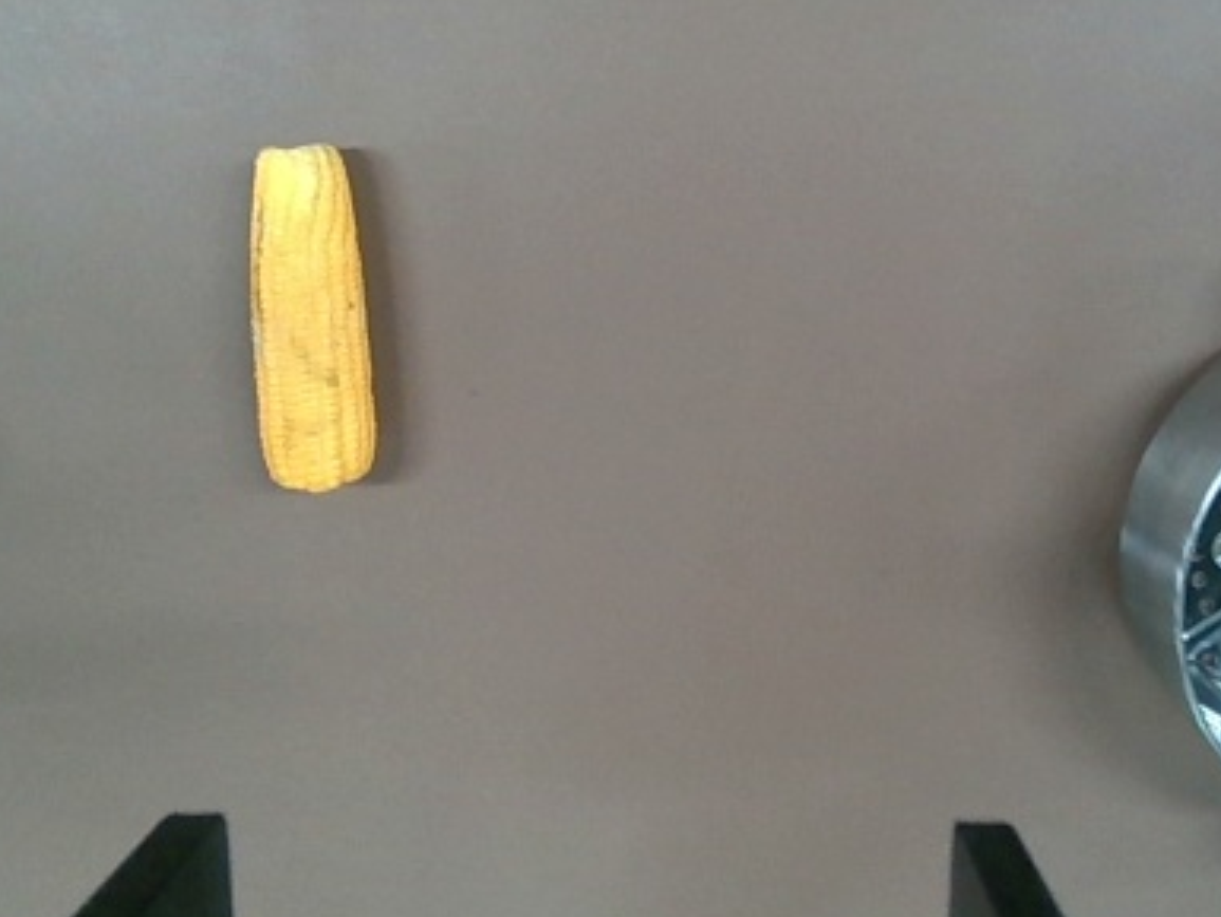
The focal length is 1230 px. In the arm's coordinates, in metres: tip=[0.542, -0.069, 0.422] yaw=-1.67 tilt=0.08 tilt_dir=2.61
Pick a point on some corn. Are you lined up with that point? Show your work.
Corn: pixel (312, 360)
Spot straight below the gripper: (681, 362)
Offset right in the picture ≈ -0.164 m
Offset up in the picture ≈ 0.008 m
Picture right, in the arm's axes = (cos(yaw), sin(yaw)) = (cos(-1.67), sin(-1.67)) = (-0.099, -0.995)
Picture up, in the arm's axes = (-sin(yaw), cos(yaw)) = (0.995, -0.099)
Move = offset right × picture right + offset up × picture up = -0.164 × (-0.099, -0.995) + 0.008 × (0.995, -0.099) = (0.024, 0.162) m
New position = tip + move = (0.542, -0.069) + (0.024, 0.162) = (0.566, 0.093) m
Length of the move = √(0.024² + 0.162²) = 0.164 m
Lined up (within 0.02 m)? 0.164 ≥ 0.02, so no
